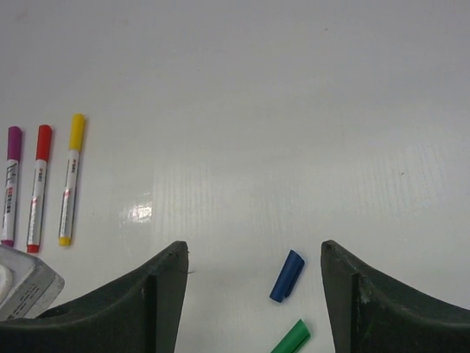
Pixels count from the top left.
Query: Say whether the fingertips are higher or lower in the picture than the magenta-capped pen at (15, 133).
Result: lower
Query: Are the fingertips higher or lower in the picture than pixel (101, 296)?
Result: higher
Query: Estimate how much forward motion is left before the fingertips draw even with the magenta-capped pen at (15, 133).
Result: around 9.0 in
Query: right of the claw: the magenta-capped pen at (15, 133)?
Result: no
